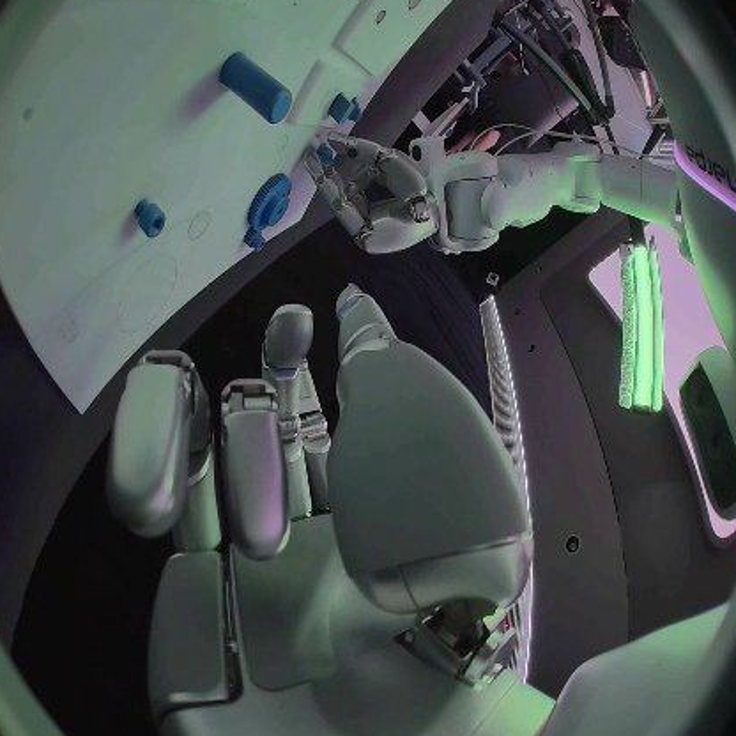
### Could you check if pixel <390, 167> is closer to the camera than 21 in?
Yes.

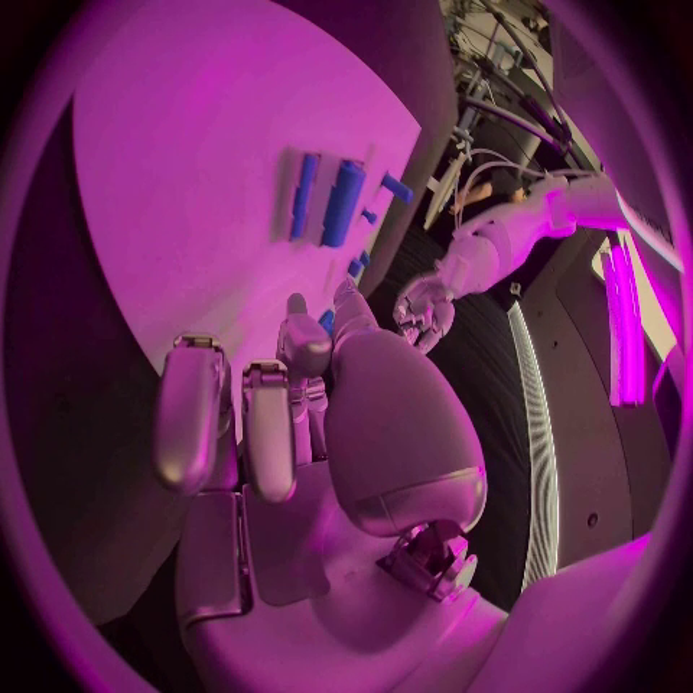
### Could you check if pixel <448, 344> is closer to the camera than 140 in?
Yes.

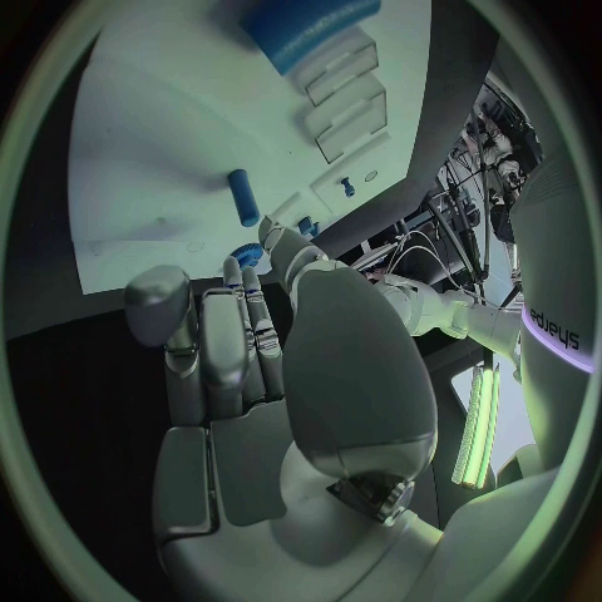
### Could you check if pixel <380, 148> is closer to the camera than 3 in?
No.

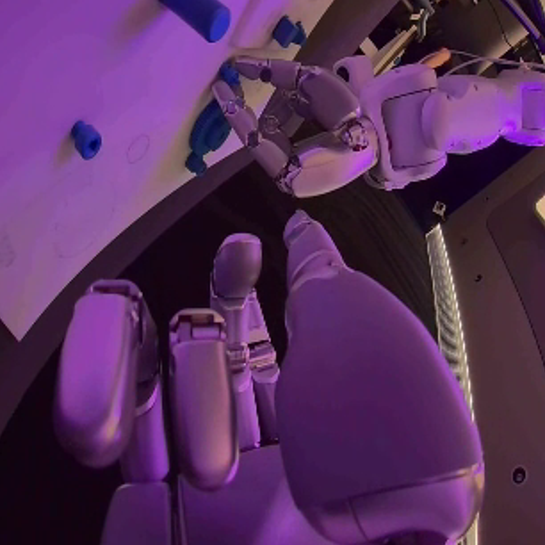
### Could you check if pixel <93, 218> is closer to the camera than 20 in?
Yes.

